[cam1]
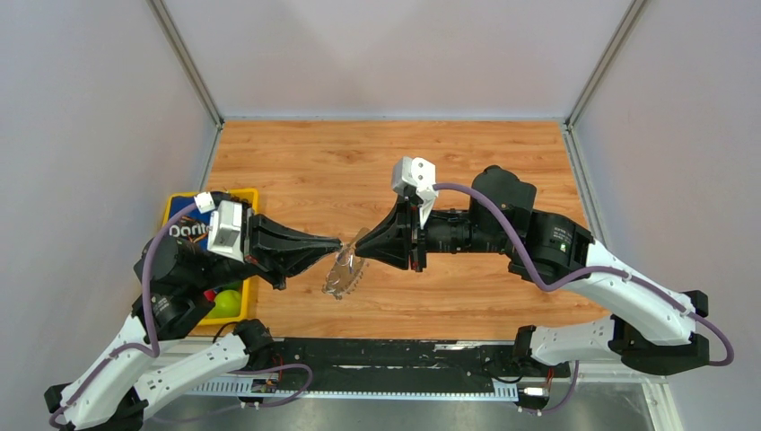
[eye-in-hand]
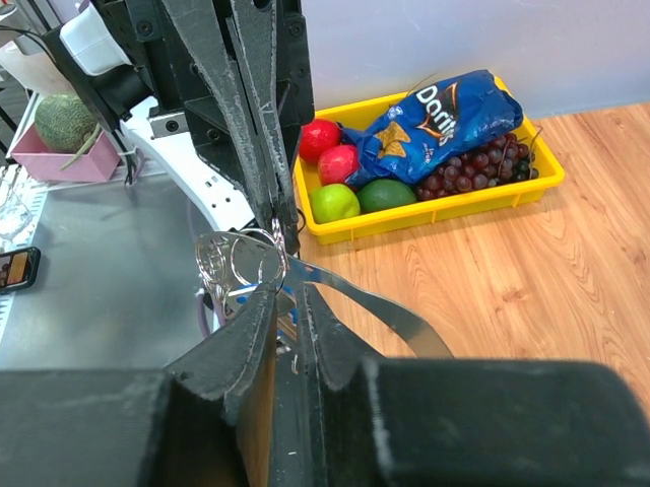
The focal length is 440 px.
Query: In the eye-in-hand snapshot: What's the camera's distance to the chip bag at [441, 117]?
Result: 680 mm
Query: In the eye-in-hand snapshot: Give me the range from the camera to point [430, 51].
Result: 715 mm
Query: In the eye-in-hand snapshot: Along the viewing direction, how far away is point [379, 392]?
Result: 35 mm
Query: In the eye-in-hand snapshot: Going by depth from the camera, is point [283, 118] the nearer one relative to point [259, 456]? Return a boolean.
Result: False
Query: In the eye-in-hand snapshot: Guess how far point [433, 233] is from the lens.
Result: 671 mm
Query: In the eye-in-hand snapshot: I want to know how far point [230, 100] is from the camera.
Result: 147 mm
